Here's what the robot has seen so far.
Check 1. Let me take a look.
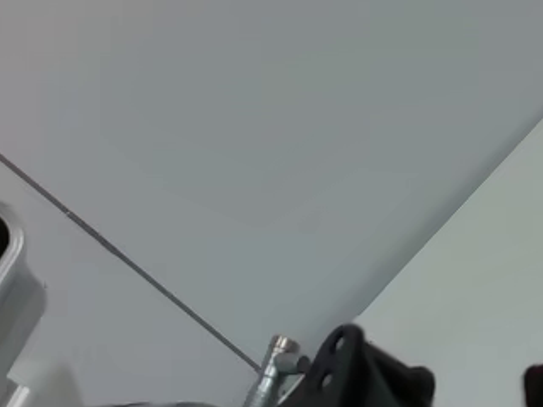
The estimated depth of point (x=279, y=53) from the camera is 76 cm.
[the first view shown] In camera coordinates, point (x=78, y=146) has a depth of 74 cm.
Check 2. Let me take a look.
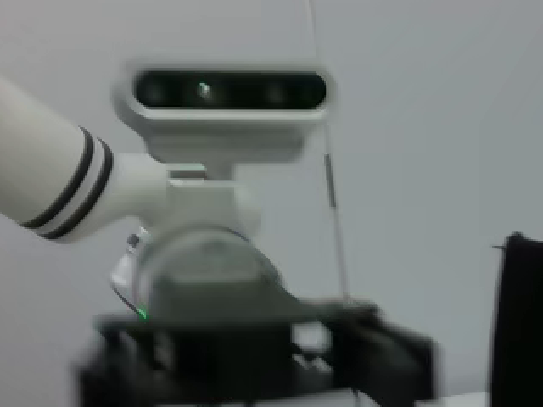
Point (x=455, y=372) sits 87 cm from the camera.
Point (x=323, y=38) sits 84 cm from the camera.
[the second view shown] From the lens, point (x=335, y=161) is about 85 cm away.
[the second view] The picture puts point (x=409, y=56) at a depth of 85 cm.
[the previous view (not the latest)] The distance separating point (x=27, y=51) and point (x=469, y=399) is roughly 37 cm.
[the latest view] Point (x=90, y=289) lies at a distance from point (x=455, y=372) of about 31 cm.
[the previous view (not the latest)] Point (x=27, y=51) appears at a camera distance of 72 cm.
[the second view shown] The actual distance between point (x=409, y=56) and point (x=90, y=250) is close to 30 cm.
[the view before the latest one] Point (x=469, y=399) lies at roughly 61 cm from the camera.
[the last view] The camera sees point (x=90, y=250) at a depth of 84 cm.
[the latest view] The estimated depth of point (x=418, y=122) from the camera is 85 cm.
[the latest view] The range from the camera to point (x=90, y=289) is 84 cm.
